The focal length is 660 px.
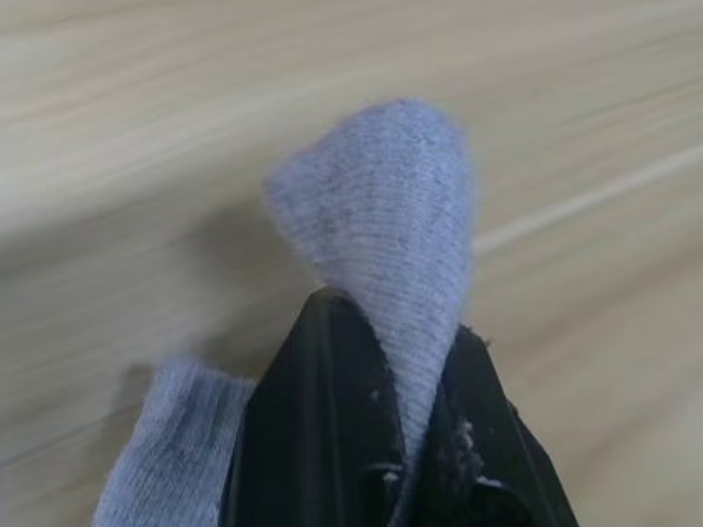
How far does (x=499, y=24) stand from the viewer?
176 millimetres

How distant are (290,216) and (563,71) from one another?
0.383ft

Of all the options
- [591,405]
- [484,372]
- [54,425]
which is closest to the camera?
[484,372]

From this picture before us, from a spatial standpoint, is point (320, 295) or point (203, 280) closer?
point (320, 295)

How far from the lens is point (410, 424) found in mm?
67

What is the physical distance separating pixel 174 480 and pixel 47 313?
0.147ft

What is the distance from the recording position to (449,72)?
0.16 meters

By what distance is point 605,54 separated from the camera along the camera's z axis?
0.18 metres

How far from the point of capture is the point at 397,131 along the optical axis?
82 millimetres

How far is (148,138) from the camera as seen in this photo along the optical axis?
0.13m

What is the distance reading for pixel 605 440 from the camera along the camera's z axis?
14.3cm

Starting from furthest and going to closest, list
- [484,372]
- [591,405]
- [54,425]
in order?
1. [591,405]
2. [54,425]
3. [484,372]

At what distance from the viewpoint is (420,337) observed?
2.78 inches

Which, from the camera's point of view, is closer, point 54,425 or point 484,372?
point 484,372

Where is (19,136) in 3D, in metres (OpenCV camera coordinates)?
(-0.063, -0.024, 0.122)

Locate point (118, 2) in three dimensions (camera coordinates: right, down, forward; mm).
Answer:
(-50, -56, 140)

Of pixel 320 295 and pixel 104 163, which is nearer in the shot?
pixel 320 295

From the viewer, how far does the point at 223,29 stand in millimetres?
147

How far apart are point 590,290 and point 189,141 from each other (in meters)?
0.10

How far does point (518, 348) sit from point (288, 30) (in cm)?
8.8

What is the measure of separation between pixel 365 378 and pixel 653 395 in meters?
0.11

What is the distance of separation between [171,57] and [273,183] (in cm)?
5.9

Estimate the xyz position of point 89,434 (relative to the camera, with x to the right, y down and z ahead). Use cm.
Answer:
(-4.3, 2.8, 10.4)
